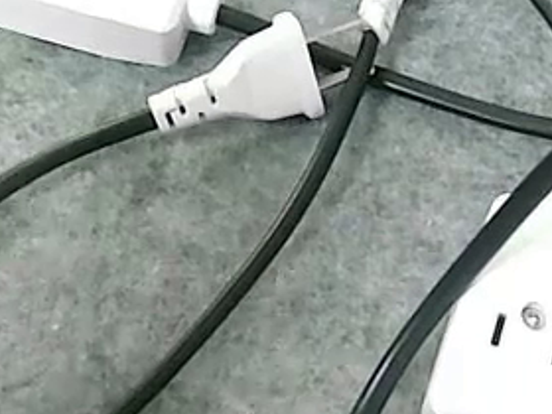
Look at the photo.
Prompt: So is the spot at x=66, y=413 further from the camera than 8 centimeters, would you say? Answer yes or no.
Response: Yes

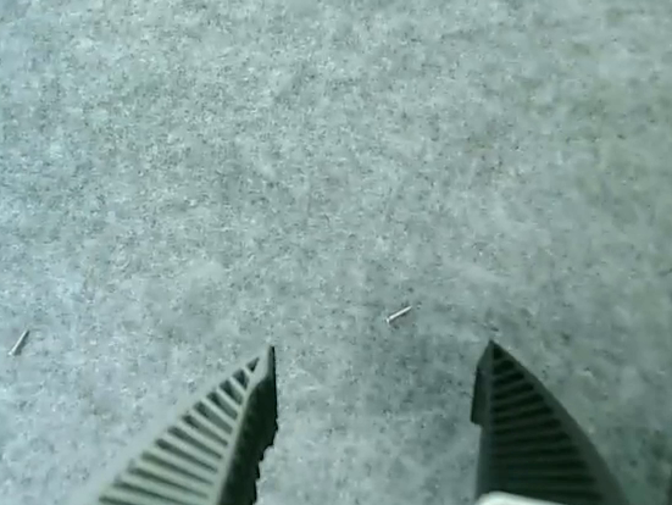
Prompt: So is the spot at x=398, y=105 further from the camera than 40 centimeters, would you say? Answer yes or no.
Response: No

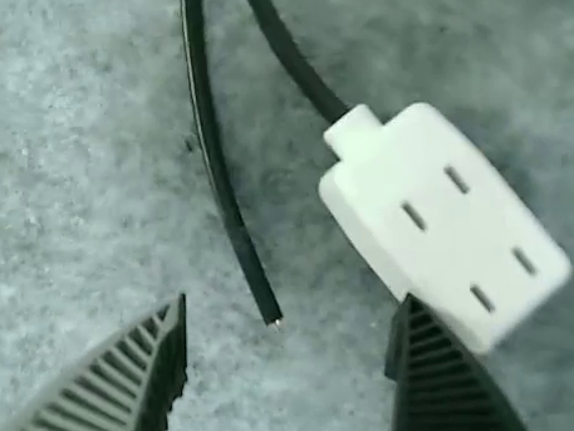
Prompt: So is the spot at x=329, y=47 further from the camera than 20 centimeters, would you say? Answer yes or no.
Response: No

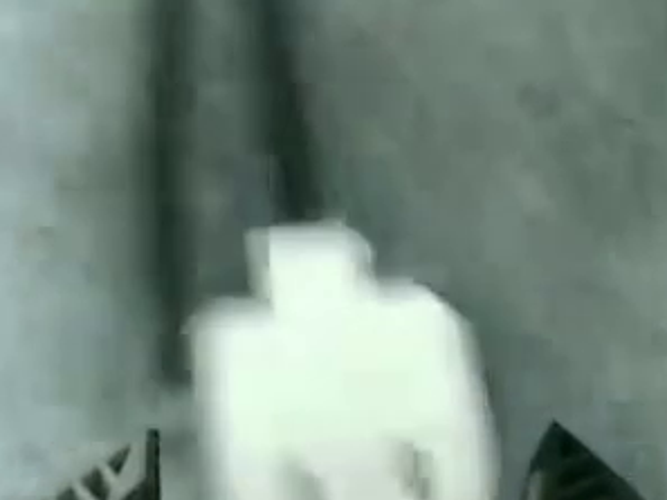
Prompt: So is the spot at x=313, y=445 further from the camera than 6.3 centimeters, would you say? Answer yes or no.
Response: Yes

